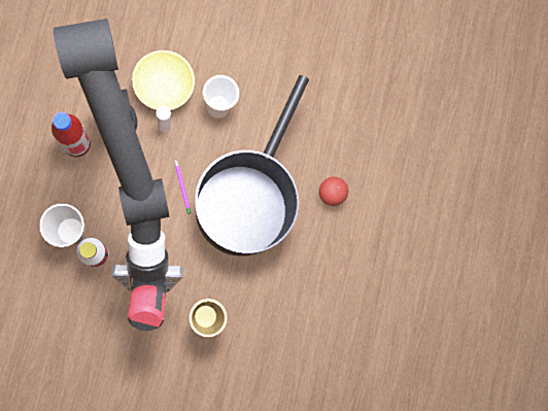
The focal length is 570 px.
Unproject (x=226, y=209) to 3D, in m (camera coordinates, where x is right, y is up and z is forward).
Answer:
(-0.102, -0.009, 1.203)

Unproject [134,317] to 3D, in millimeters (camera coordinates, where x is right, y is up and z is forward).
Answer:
(-238, -191, 944)

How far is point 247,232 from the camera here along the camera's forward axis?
1202 mm

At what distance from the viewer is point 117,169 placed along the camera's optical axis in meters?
0.83

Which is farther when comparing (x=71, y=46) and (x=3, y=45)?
(x=3, y=45)

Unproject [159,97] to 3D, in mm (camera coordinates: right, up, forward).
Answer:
(-246, 231, 1220)

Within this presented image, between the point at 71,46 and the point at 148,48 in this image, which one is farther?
the point at 148,48

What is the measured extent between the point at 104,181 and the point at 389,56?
27.06 inches

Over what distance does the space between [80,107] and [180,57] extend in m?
0.24

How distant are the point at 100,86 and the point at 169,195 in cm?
47.2

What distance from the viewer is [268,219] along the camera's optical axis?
1.21 meters

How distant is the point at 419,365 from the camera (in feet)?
4.00

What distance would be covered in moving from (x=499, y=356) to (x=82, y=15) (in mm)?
1155

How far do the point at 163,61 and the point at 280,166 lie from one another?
348 mm

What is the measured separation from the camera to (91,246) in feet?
3.42

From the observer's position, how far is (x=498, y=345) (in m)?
1.25

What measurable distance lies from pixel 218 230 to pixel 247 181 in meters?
0.12

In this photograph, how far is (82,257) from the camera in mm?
1054

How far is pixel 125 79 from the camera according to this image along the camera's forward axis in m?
1.22

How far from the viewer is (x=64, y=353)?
1103mm
